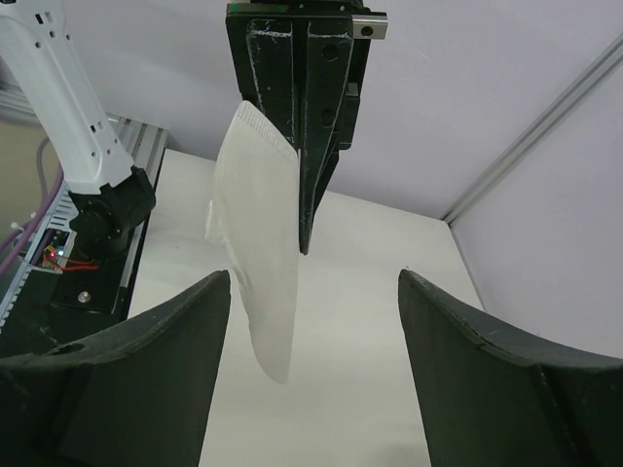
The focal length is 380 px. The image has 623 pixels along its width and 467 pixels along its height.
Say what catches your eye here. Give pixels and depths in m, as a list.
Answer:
- filter [263, 253]: 0.168 m

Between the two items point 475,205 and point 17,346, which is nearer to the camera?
point 17,346

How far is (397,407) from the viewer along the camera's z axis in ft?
1.94

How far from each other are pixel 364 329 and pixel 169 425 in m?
0.59

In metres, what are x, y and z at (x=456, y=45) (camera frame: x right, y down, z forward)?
(0.255, -0.346, 0.684)

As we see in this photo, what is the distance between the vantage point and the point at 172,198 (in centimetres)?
66.2

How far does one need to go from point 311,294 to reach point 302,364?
12.9 cm

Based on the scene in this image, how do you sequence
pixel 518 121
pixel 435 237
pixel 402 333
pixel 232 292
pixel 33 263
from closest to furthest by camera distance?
pixel 33 263 → pixel 232 292 → pixel 402 333 → pixel 518 121 → pixel 435 237

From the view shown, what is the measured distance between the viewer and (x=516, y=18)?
0.66 meters

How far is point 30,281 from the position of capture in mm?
476

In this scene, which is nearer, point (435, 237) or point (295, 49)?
point (295, 49)

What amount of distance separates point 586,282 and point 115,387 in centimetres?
80.6

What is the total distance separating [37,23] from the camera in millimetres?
339

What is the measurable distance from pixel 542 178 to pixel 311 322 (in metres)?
0.58

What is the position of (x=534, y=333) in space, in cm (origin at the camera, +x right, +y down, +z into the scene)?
(43.4, 19.3, 74.7)

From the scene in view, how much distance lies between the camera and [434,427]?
0.347 feet

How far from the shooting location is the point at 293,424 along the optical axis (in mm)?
506

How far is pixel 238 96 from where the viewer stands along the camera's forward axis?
0.72 meters
